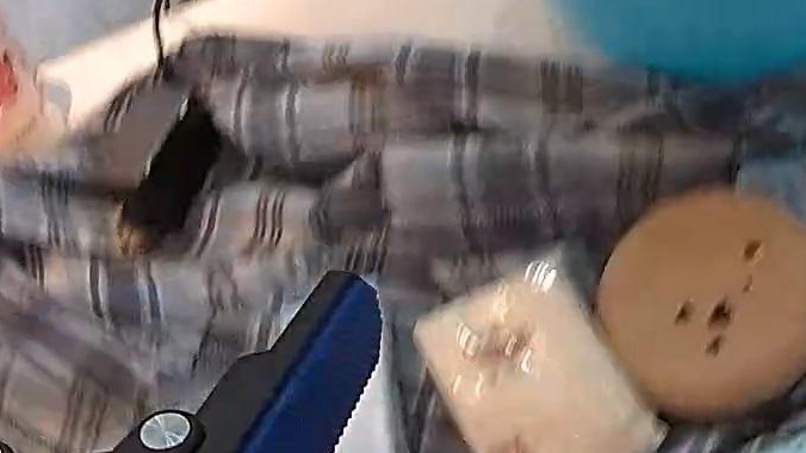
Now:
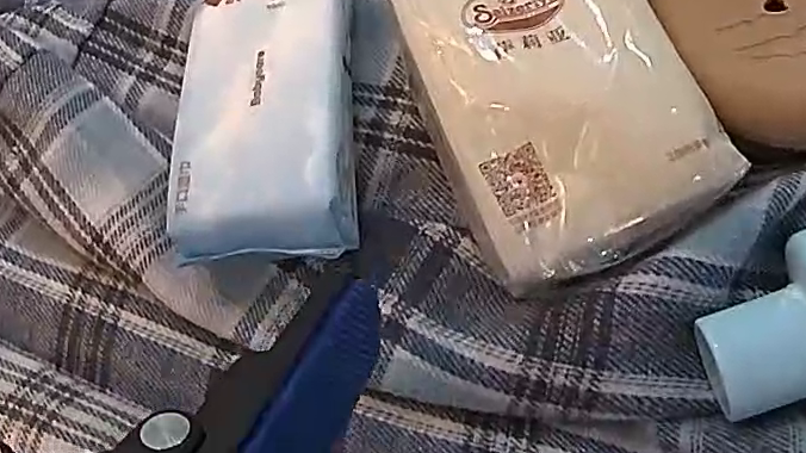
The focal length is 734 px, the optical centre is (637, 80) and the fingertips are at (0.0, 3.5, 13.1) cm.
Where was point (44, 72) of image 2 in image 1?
[172, 383]
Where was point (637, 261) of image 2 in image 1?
out of view
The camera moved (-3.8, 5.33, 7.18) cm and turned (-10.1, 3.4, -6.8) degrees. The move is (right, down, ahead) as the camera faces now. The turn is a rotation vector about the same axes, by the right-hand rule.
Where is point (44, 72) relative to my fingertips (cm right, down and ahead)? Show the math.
In image 1: (172, 383)
Lens distortion: too large to triangulate
Estimated depth ≈ 14.1 cm
Right of the camera ≈ -15.0 cm
Down from the camera ≈ -0.2 cm
Offset = (right, down, depth) − fingertips = (-15.0, -0.2, 14.1) − (0.0, 3.5, 13.1) = (-15.0, -3.7, 1.0) cm
Between the fingers? no
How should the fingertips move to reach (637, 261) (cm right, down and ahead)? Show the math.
In image 1: out of view, so can't triangulate
Estimated depth ≈ 14.1 cm
Right of the camera = (x − centre x) × depth / focal length = (637 − 637) × 14.1 / 734 = 0.0 cm
Down from the camera = (y − centre y) × depth / focal length = (261 − 80) × 14.1 / 734 = 3.5 cm
Offset = (right, down, depth) − fingertips = (0.0, 3.5, 14.1) − (0.0, 3.5, 13.1) = (0.0, 0.0, 1.0) cm
Between the fingers? maybe
